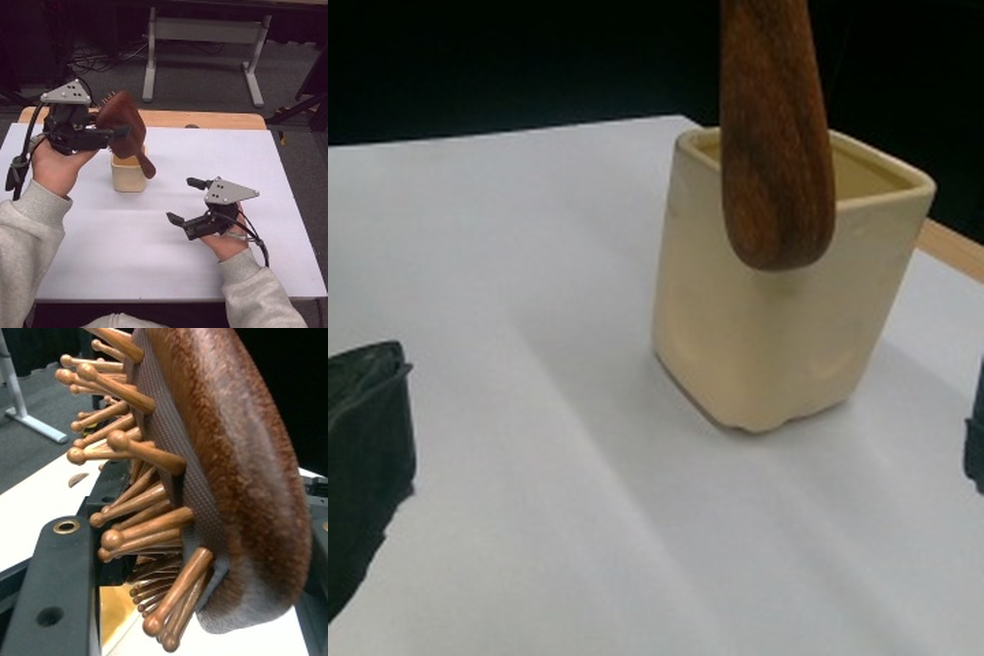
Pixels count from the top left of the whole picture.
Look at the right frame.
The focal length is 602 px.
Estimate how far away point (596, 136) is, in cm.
55.3
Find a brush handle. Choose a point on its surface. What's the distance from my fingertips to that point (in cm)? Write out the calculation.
Where the fingertips would meet: pixel (685, 360), depth ≈ 11.2 cm
Brush handle: pixel (773, 120), depth ≈ 15.9 cm
Ahead = object depth − fingertip depth = 15.9 − 11.2 = 4.7 cm
Right of the fingertips ≈ 2.7 cm
Down from the fingertips ≈ -6.1 cm
Total distance = √(ahead² + right² + down²) = √(4.7² + 2.7² + (-6.1)²) = 8.2 cm
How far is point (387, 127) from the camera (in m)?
0.574
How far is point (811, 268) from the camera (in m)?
0.208
